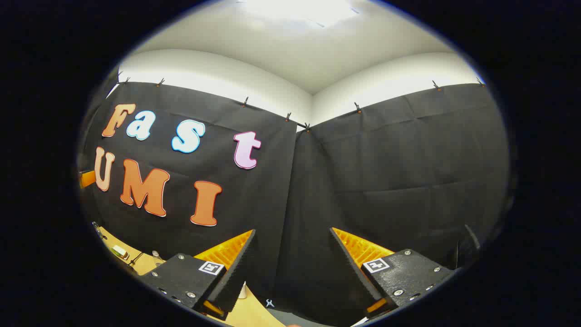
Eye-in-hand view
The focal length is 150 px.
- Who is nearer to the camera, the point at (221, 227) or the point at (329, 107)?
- The point at (221, 227).
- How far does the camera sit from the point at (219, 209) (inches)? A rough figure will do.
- About 27 inches from the camera.
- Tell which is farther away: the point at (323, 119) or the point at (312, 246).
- That would be the point at (323, 119).
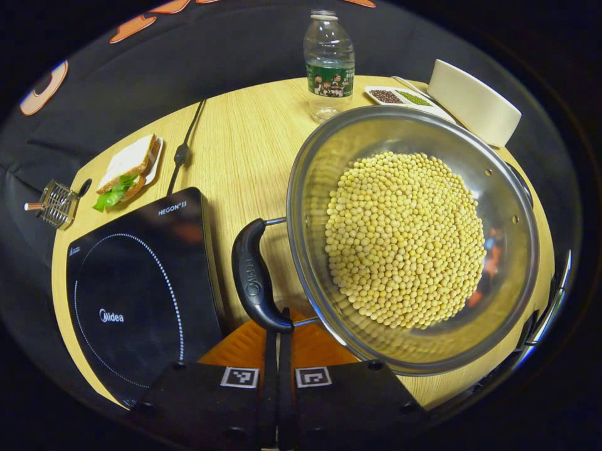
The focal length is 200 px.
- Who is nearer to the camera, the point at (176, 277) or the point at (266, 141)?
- The point at (176, 277).
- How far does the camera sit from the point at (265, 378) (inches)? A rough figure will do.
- About 2 inches from the camera.
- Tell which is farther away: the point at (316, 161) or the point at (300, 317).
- That would be the point at (316, 161).
